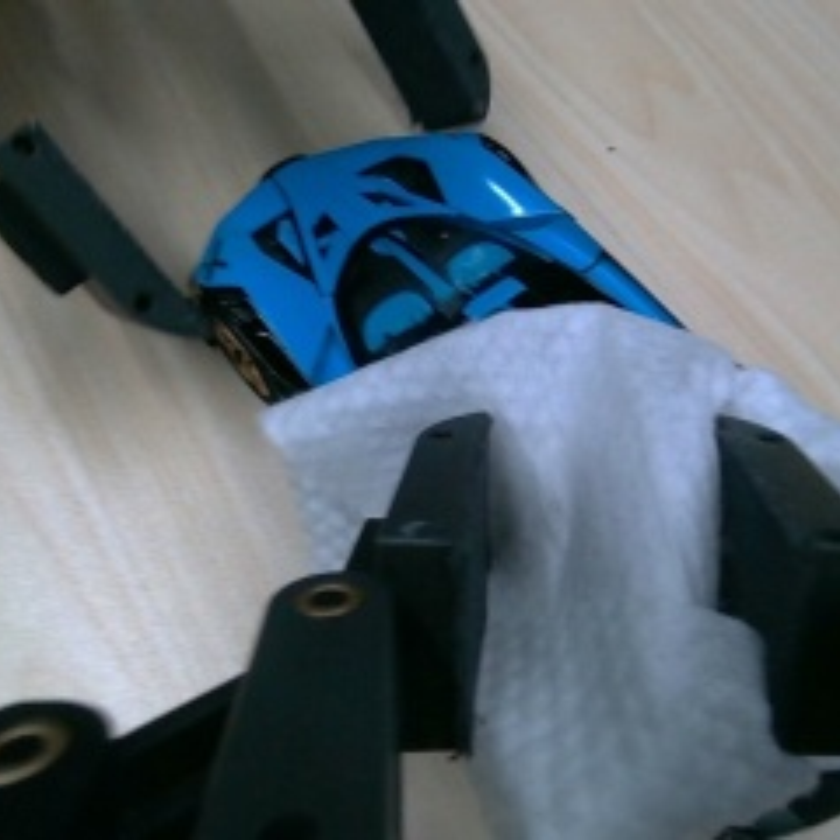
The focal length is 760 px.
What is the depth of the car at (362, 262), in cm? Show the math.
Actual span ≈ 7.3 cm
Edge pixels: (198, 294), (576, 222)
Span in pixels = sqrt((576 - 198)^2 + (294 - 222)^2) = 385 px
Depth = focal length * actual span / span in pixels = 760 * 7.3 / 385 = 14.4 cm
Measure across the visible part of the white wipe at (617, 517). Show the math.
Actual span ≈ 6.6 cm
Edge pixels: (487, 324), (801, 792)
Span in pixels = sqrt((801 - 487)^2 + (792 - 324)^2) = 564 px
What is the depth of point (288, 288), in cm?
13.8
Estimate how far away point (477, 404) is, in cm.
9.9
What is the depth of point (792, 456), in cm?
8.8
